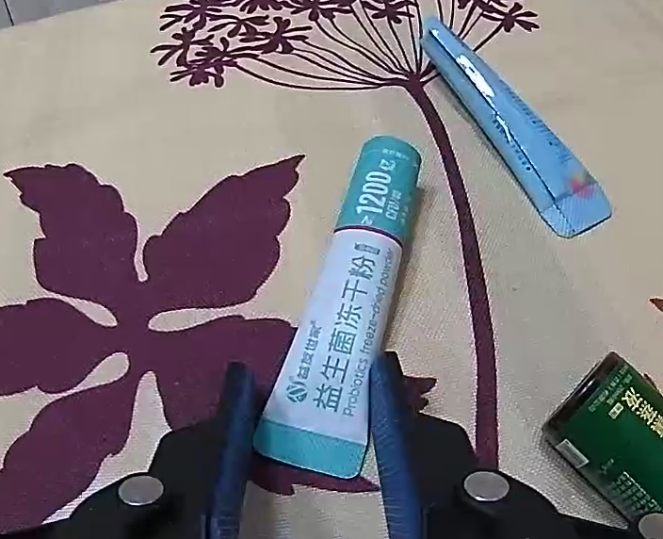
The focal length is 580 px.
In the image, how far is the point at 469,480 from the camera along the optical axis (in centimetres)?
8.2

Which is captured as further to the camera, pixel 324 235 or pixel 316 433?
pixel 324 235

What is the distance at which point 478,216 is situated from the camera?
0.161 metres

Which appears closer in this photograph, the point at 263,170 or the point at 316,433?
the point at 316,433

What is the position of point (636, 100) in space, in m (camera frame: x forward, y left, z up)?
(0.194, -0.118, 0.063)

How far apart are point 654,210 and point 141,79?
0.185 metres

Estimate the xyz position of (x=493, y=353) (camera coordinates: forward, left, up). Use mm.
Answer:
(135, -39, -21)

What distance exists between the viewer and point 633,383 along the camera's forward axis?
10.5 centimetres

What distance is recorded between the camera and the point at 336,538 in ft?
0.360

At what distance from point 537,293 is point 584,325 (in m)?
0.015

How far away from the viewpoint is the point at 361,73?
0.655 ft

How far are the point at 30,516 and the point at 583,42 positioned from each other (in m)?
0.255

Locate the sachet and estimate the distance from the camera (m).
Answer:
[347, 301], 0.133 m

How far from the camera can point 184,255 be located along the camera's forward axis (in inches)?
6.01

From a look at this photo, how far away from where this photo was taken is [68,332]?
5.40 inches

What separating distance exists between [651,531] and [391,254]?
90mm

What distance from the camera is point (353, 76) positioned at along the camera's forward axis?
0.652 ft

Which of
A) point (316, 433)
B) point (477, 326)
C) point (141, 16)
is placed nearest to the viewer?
point (316, 433)
